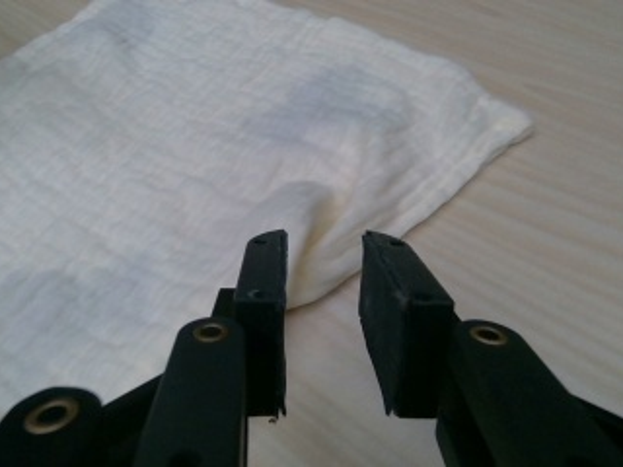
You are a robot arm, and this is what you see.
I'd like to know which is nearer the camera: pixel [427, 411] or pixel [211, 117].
pixel [427, 411]
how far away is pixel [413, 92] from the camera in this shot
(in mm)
234
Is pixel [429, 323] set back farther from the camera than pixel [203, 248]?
no
